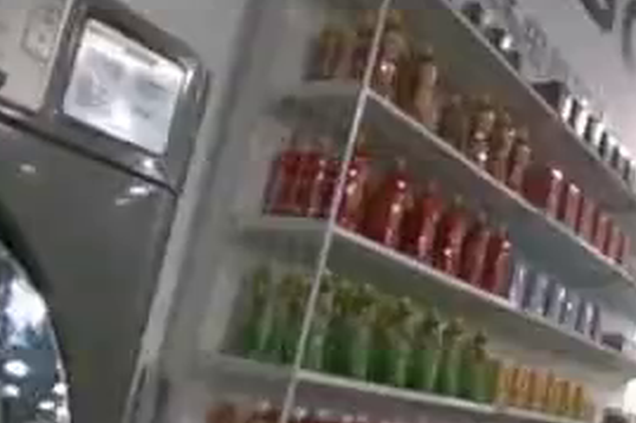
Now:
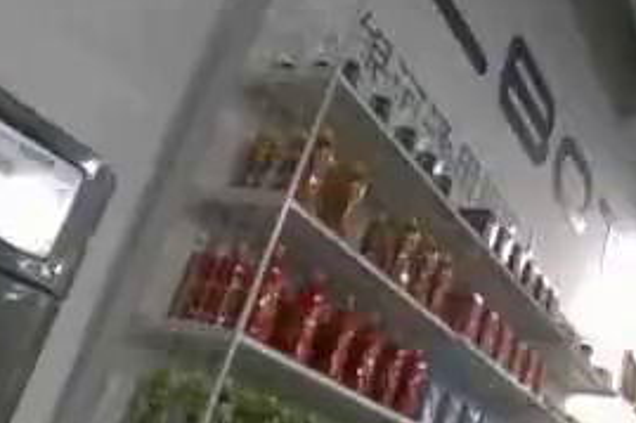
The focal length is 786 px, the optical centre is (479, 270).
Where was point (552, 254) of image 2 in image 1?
[626, 122]
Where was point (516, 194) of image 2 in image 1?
[586, 64]
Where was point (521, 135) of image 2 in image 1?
[586, 2]
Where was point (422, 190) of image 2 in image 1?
[493, 67]
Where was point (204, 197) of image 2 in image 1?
[282, 92]
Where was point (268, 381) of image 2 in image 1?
[362, 269]
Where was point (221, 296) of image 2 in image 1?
[309, 190]
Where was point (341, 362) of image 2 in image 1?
[429, 246]
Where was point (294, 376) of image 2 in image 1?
[386, 263]
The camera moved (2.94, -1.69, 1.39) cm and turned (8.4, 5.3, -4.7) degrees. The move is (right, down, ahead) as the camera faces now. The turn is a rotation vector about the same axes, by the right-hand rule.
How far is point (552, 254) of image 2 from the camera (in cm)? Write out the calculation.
Same point in image 1: (626, 122)
Lens distortion: small
Corrected for the turn = (626, 122) rotated by (-8.4, -5.3, 4.7) degrees = (557, 249)
Disparity in x = 557 - 552 = 5 px, too small to triangulate
Depth by eye ≈ 409.1 cm
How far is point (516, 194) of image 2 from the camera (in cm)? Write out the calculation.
Same point in image 1: (586, 64)
Lens distortion: small
Corrected for the turn = (586, 64) rotated by (-8.4, -5.3, 4.7) degrees = (522, 191)
Disparity in x = 522 - 516 = 6 px, too small to triangulate
Depth by eye ≈ 364.0 cm
